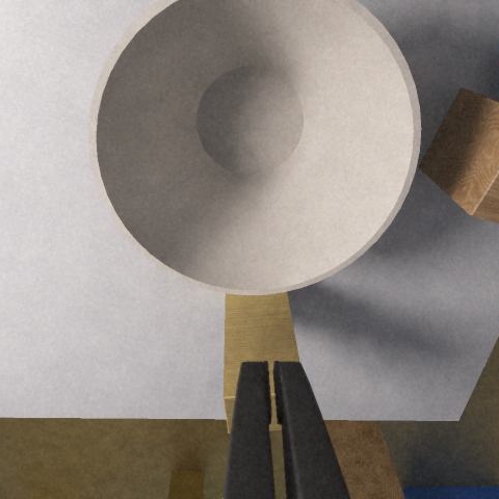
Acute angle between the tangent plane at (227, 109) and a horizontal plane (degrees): 0
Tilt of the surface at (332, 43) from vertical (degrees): 29
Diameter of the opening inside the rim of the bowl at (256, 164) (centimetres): 17.8
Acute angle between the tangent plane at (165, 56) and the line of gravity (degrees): 29
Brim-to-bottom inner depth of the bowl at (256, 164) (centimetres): 8.9
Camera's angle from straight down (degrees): 31
